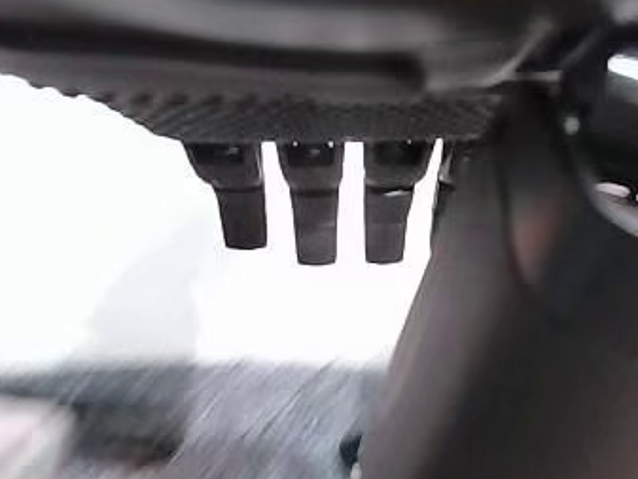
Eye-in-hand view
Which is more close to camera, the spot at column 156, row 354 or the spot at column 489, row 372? spot at column 489, row 372
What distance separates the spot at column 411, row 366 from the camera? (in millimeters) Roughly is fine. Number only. 74
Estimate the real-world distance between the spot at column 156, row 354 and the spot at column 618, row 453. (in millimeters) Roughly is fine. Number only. 603
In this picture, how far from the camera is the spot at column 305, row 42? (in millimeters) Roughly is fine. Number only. 55
